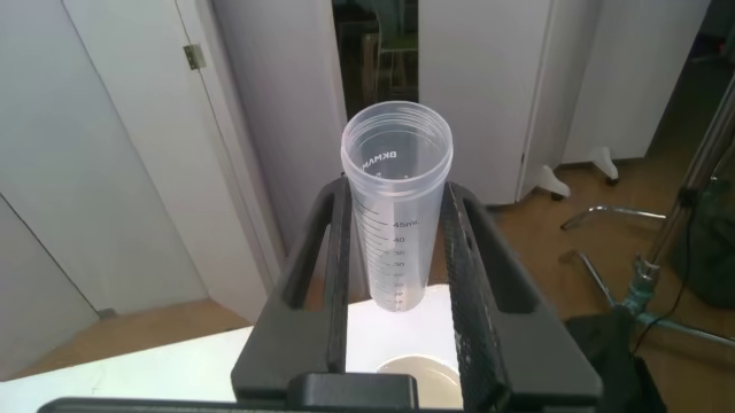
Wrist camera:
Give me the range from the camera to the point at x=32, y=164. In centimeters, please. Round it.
about 101 cm
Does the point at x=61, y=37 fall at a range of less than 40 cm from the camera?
nope
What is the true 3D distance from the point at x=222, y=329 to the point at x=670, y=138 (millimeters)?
about 2290 mm
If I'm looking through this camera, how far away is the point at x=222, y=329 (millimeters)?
about 1293 mm
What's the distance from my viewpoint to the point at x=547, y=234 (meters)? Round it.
about 1.47 m
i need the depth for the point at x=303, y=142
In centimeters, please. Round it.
about 101 cm
